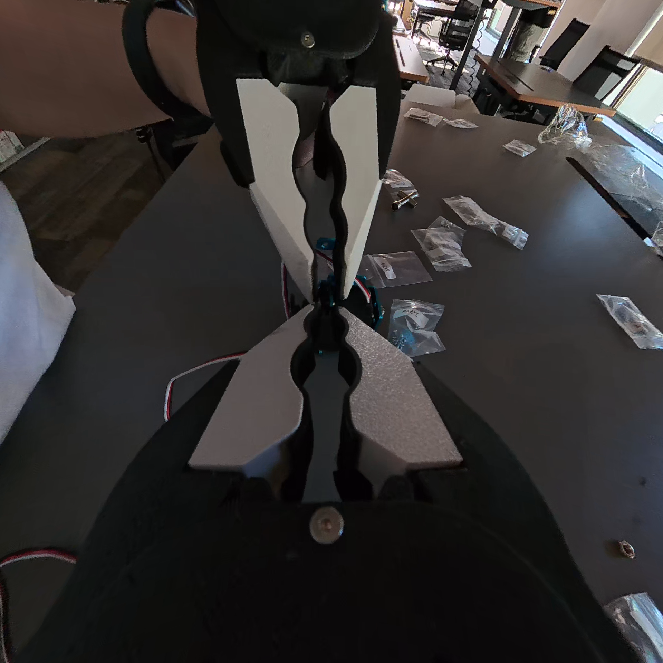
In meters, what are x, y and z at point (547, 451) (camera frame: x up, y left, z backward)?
(-0.078, -0.140, -0.180)

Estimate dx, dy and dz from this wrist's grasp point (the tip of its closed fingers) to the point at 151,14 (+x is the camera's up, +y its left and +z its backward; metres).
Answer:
(0.176, 0.106, -0.013)

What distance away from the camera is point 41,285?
16.9 cm

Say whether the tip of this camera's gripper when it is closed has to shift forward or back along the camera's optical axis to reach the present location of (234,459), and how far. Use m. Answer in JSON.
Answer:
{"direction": "back", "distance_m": 0.088}

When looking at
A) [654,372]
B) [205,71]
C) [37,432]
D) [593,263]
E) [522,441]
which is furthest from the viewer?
[593,263]

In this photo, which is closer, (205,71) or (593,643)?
(593,643)

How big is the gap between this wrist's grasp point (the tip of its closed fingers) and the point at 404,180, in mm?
291

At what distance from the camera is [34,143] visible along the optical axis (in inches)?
83.73

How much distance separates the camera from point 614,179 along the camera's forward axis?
1.506 feet

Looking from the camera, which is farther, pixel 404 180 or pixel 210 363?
pixel 404 180

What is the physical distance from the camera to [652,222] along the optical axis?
0.387 meters

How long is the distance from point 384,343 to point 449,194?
0.340 m

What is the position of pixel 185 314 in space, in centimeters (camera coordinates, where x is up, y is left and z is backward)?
(1.3, 10.7, -20.5)

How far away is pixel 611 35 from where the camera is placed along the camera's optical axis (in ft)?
11.378

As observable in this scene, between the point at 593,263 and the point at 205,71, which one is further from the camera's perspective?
the point at 593,263

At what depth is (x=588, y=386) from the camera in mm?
213

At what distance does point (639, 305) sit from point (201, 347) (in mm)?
410

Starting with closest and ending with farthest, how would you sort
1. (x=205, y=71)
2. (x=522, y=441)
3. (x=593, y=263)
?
(x=205, y=71) → (x=522, y=441) → (x=593, y=263)

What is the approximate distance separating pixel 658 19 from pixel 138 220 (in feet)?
18.888

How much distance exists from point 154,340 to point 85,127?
180mm

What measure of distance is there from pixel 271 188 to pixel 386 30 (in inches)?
3.65

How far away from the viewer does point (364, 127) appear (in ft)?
0.445

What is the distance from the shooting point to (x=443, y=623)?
0.040 metres

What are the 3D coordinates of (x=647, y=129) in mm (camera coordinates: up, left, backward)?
(2371, -3718, -3268)

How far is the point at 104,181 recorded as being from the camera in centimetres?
197.2

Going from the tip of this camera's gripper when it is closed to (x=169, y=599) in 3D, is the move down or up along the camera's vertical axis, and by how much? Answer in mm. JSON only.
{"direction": "down", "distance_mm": 54}

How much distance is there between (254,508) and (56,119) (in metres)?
0.312
